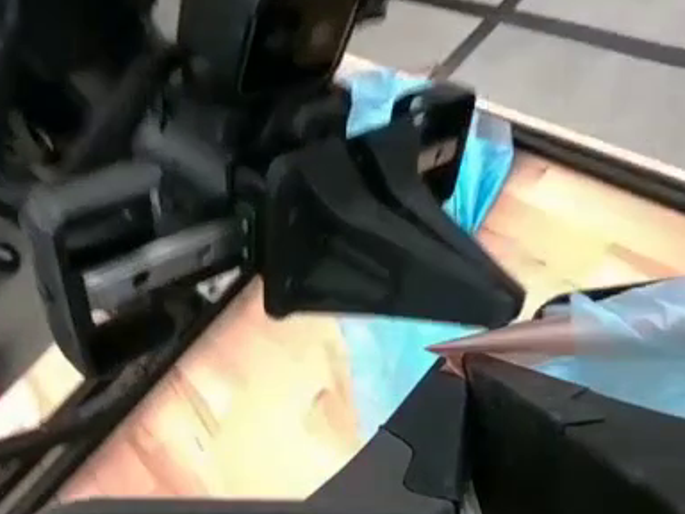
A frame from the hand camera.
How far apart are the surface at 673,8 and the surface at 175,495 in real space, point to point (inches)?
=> 73
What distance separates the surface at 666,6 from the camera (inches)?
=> 65
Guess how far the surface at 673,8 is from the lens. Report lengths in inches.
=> 65
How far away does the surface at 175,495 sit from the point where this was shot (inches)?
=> 22
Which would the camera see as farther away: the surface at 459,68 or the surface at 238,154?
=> surface at 459,68
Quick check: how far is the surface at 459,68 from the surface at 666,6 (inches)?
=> 25
